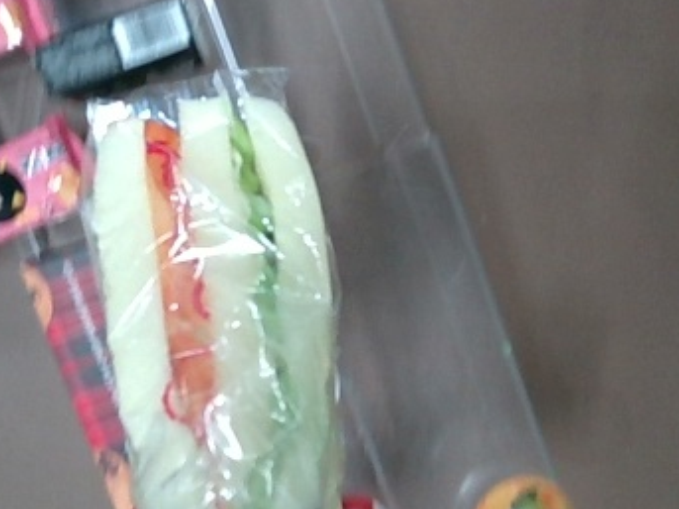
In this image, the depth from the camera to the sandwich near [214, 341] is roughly 14.8 centimeters.
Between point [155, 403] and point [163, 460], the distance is 1.1 centimeters.
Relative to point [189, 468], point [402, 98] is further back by 36.5 centimeters.
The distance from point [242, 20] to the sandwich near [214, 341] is 37.7 centimeters.
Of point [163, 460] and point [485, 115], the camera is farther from point [485, 115].
